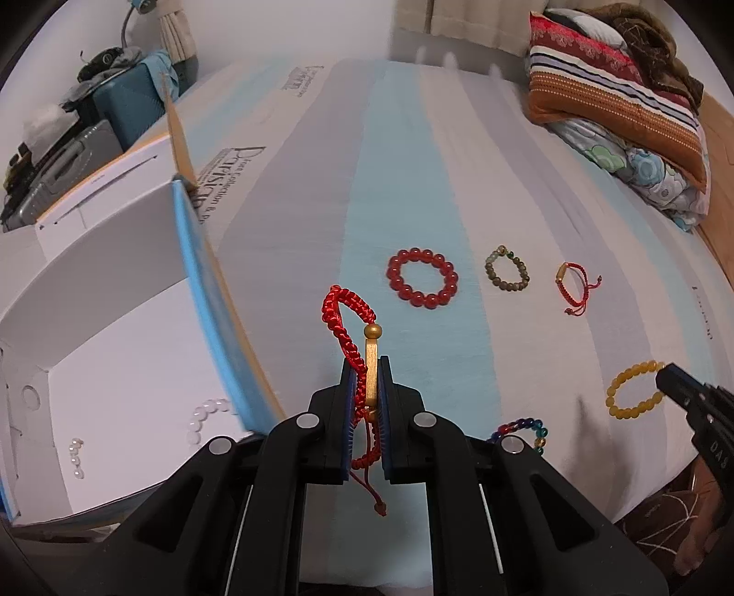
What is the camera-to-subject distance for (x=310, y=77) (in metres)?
0.673

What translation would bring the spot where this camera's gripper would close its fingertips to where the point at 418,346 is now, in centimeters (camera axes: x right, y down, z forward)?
(4.8, 0.5, 11.8)

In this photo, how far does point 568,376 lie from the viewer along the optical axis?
9.16 inches

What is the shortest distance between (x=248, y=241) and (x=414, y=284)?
0.648 feet

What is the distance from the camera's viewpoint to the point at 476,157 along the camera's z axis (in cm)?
45.5

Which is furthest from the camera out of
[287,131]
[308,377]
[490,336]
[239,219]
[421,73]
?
[421,73]

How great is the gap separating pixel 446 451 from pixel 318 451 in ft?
0.110

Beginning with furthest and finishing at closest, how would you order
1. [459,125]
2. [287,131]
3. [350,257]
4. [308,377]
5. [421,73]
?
[421,73]
[459,125]
[287,131]
[350,257]
[308,377]

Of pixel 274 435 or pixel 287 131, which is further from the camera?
pixel 287 131

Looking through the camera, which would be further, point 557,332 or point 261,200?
point 261,200

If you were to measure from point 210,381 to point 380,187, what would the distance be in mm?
320

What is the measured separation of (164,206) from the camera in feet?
0.664

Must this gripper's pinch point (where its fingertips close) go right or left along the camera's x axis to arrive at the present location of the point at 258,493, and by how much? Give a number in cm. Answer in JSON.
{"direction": "left", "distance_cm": 2.2}

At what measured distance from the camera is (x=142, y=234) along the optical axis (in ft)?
0.674

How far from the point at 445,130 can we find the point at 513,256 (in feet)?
1.224

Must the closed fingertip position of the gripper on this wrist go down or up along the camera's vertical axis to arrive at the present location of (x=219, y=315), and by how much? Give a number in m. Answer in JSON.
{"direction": "up", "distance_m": 0.027}

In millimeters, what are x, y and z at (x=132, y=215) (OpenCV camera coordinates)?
(-214, -80, 185)

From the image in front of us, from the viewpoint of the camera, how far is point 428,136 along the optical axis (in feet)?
1.594

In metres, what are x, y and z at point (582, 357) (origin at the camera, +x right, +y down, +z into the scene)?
(0.244, 0.062, 0.243)

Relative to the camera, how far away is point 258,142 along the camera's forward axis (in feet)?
1.520

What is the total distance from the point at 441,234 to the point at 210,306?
0.270 metres

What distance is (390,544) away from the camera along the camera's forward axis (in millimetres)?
160

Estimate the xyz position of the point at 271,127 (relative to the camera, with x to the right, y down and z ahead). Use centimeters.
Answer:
(-20.2, -37.7, 50.2)

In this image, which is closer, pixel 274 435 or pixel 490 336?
pixel 274 435

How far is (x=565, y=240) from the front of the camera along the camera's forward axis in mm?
340

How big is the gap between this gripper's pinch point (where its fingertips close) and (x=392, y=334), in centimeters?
12.6

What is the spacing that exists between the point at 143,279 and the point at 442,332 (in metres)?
0.319
